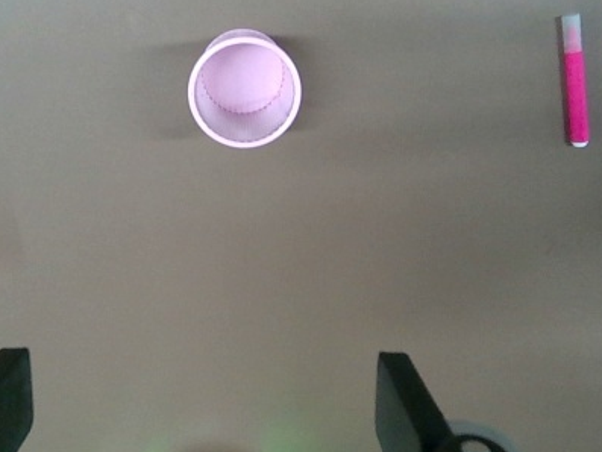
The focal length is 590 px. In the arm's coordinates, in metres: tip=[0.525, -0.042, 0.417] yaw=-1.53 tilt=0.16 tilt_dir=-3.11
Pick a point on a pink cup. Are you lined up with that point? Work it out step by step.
Pink cup: at (244, 81)
Going straight down, the gripper lands at: (228, 142)
Error right in the image: about 0.014 m
Error up in the image: about 0.041 m
Image right, in the arm's axes = (cos(yaw), sin(yaw)) = (cos(-1.53), sin(-1.53)) = (0.041, -0.999)
Image up, in the arm's axes = (-sin(yaw), cos(yaw)) = (0.999, 0.041)
Move = error right * image right + error up * image up = 0.014 * (0.041, -0.999) + 0.041 * (0.999, 0.041) = (0.042, -0.012) m
New position = tip + move = (0.525, -0.042) + (0.042, -0.012) = (0.567, -0.054) m
Length of the move = sqrt(0.042^2 + (-0.012)^2) = 0.044 m
Lined up (within 0.02 m)? 0.044 >= 0.02, so no
